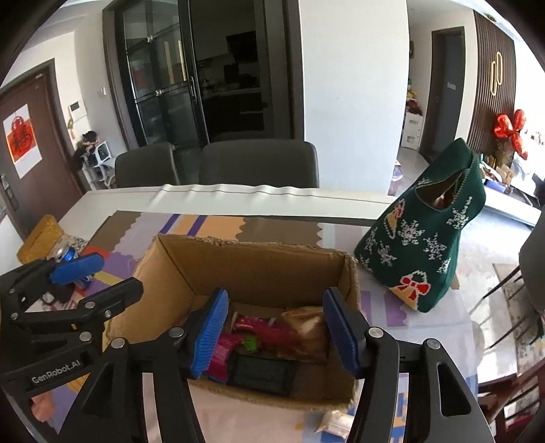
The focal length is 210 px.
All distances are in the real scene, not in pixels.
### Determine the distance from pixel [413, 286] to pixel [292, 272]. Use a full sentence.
A straight line from pixel [413, 286] to pixel [292, 272] would be 18.9 cm long.

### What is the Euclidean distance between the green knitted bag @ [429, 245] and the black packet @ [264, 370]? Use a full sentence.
The segment joining the green knitted bag @ [429, 245] and the black packet @ [264, 370] has a length of 27.7 cm.

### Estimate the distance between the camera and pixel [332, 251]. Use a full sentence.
From the look of it, pixel [332, 251] is 20.5 cm from the camera.

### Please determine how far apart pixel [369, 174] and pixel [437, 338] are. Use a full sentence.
The direct distance between pixel [369, 174] and pixel [437, 338] works out to 122.1 cm.

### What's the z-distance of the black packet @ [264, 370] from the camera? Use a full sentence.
The black packet @ [264, 370] has a depth from the camera of 24.1 cm.

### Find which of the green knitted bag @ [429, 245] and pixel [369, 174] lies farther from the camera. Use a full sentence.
Comparing pixel [369, 174] and the green knitted bag @ [429, 245], the more distant object is pixel [369, 174].

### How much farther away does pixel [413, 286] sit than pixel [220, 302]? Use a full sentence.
In this image, pixel [413, 286] is behind pixel [220, 302] by roughly 15.4 cm.

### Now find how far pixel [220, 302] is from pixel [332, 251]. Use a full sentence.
In the real scene, pixel [332, 251] and pixel [220, 302] are separated by 13.4 cm, point to point.

